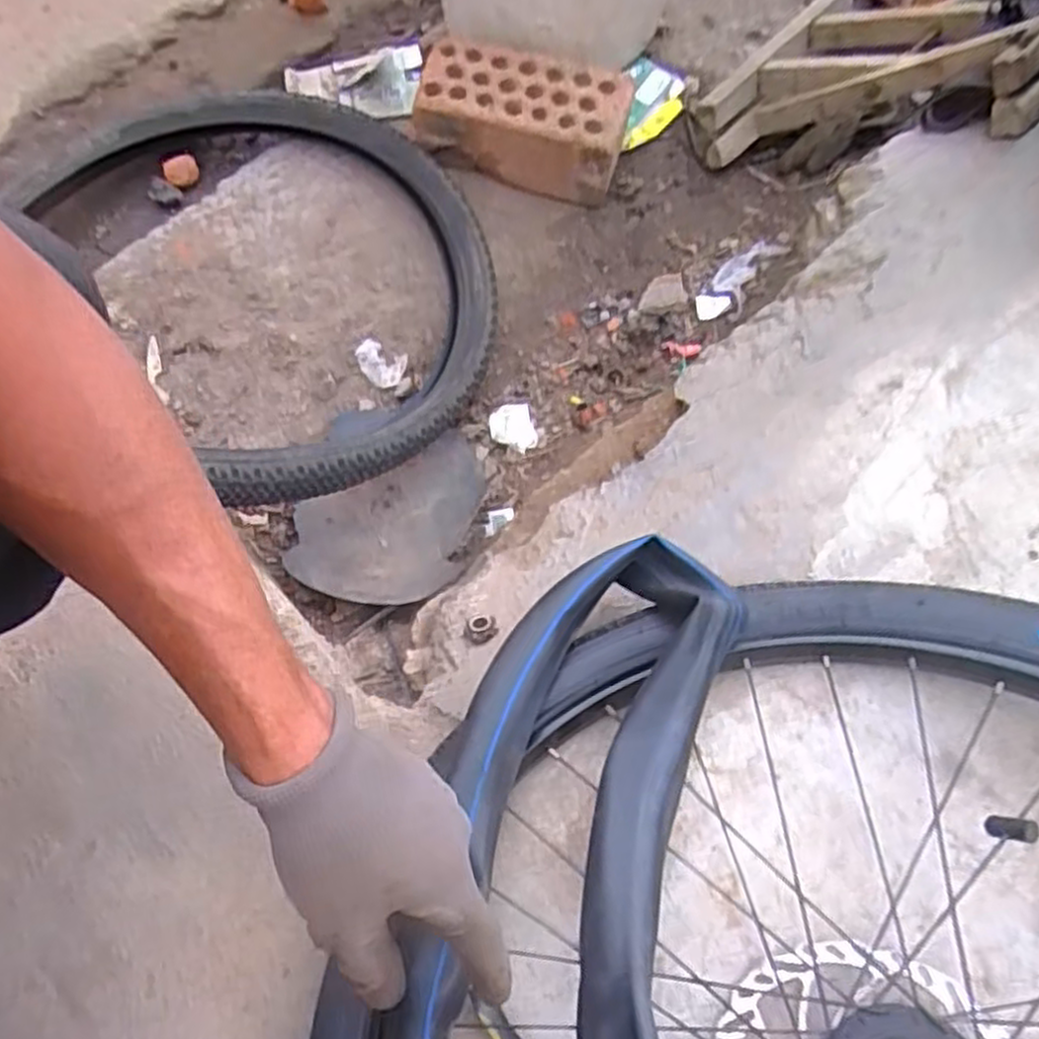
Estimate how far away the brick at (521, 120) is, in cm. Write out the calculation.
Opposite edges: (415, 95), (623, 140)
True size ≈ 24.4 cm
Size in pixels = √((623 - 415)² + (140 - 95)²) = 213 px
Focal length ≈ 780 px
Distance from the camera = focal length · true size / size in pixels = 780 · 24.4 / 213 = 89.4 cm
